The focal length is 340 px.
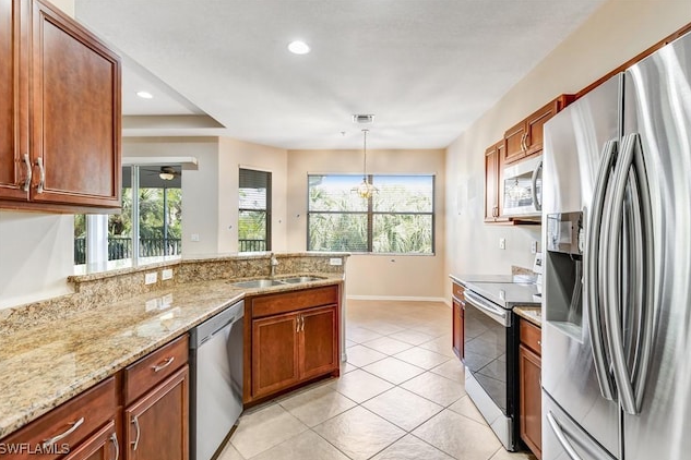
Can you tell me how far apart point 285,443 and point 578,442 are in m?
1.67

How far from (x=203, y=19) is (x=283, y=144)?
369cm

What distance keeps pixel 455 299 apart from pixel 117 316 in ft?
8.73

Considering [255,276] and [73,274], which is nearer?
[73,274]

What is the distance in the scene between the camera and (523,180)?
2.49 meters

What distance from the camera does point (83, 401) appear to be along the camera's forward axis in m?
1.08

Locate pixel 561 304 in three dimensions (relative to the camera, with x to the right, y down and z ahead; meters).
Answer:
(0.94, 0.32, 1.48)

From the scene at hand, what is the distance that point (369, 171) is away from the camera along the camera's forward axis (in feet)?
21.0

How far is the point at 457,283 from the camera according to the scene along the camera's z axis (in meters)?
3.08

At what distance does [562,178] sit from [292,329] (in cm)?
215

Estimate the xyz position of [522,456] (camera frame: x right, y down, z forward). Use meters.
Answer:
(1.08, 1.38, 2.08)

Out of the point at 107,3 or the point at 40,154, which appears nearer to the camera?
the point at 40,154

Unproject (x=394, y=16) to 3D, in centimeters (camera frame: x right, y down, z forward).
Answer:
(33, -145, 230)

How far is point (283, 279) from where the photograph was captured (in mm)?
3228

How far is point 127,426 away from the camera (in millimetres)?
1282

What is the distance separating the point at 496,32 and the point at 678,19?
1059mm

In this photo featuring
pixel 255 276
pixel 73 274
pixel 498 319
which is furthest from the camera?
pixel 255 276

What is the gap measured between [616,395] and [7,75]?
2.28 metres

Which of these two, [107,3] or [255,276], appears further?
[255,276]

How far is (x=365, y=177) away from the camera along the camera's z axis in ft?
20.9

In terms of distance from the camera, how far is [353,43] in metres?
2.63

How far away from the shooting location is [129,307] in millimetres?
1959

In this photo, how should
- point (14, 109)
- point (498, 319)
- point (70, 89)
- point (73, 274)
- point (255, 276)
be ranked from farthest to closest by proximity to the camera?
1. point (255, 276)
2. point (498, 319)
3. point (73, 274)
4. point (70, 89)
5. point (14, 109)
